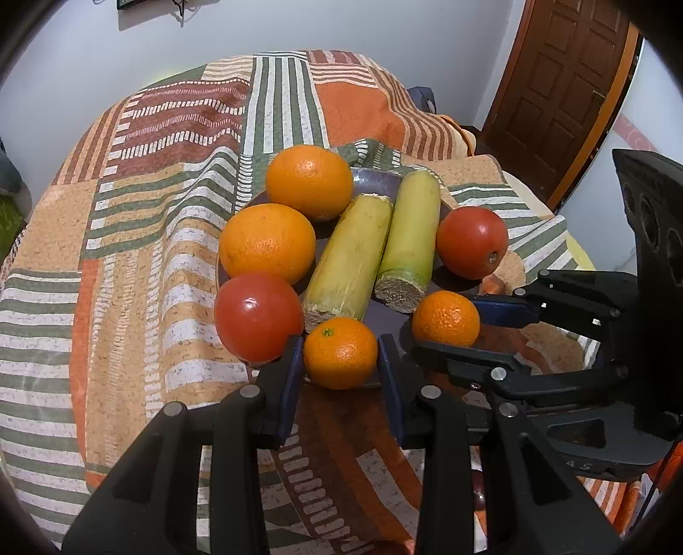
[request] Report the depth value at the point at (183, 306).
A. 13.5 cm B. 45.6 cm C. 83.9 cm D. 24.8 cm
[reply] A. 13.5 cm
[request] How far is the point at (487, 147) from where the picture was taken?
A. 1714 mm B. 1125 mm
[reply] A. 1714 mm
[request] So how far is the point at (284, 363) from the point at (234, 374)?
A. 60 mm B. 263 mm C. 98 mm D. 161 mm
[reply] A. 60 mm
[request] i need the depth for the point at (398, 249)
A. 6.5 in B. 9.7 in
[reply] A. 6.5 in
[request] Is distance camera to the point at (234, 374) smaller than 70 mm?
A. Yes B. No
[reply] B. No
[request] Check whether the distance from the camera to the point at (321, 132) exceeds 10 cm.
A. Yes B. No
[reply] A. Yes
